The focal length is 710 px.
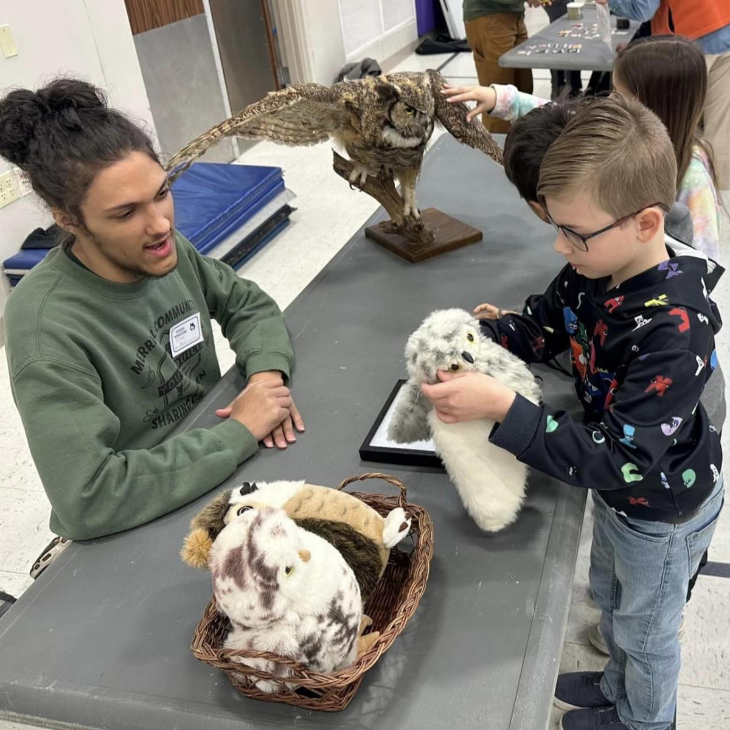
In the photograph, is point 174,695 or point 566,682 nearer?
point 174,695

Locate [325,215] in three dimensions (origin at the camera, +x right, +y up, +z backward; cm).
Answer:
(-22, 82, -387)

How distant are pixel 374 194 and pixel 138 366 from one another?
0.88 meters

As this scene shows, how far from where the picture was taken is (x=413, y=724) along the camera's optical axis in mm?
790

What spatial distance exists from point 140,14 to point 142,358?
10.3 feet

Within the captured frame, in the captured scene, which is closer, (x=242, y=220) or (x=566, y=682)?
(x=566, y=682)

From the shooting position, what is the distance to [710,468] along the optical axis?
3.30 feet

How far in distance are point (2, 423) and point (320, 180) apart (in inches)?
95.2

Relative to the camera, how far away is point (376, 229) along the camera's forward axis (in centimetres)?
195

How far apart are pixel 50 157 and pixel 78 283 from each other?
208 mm

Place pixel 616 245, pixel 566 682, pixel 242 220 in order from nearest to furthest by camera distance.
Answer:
pixel 616 245 → pixel 566 682 → pixel 242 220

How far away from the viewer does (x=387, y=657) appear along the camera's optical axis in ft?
2.84

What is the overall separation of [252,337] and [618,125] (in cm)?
82

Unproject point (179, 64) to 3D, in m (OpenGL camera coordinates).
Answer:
(-1.06, 1.72, -4.05)

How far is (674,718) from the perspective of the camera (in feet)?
4.19

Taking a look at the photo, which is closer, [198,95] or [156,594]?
[156,594]

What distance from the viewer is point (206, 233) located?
317cm

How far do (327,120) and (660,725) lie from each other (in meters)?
1.44

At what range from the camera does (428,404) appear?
1060 mm

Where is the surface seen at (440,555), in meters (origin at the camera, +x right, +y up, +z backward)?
(0.11, -0.27, -0.99)

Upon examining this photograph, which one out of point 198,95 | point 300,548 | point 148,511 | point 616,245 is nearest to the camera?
point 300,548

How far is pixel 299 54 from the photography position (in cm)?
502

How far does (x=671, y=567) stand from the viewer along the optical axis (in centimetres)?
107
